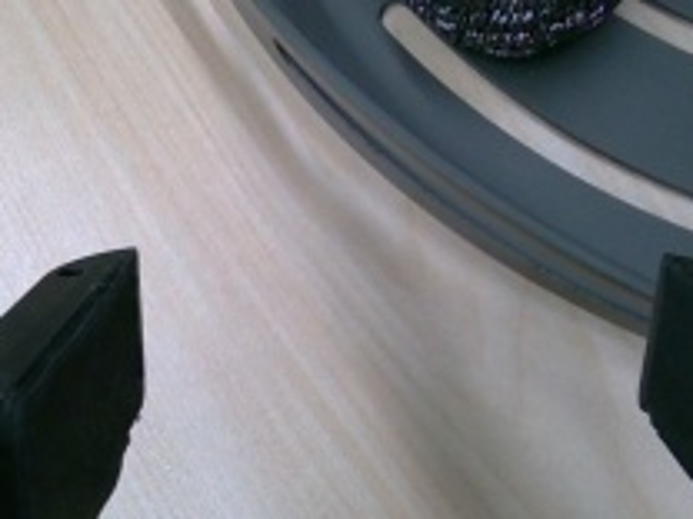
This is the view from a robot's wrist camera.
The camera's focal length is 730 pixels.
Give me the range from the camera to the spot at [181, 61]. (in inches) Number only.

7.3

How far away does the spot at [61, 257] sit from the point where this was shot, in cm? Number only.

18.0

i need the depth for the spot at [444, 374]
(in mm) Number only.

171

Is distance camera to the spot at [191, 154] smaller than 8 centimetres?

nope

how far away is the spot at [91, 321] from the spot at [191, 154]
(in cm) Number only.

10.8

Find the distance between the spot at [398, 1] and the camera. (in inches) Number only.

7.2

